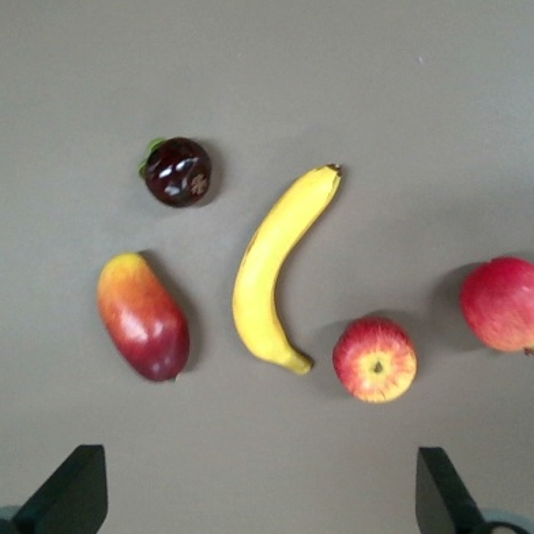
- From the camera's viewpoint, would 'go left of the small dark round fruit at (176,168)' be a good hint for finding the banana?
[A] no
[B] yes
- [A] no
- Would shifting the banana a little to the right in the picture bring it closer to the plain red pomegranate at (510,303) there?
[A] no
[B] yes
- [B] yes
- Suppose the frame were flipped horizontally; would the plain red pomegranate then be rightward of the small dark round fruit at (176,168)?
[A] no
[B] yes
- [A] no
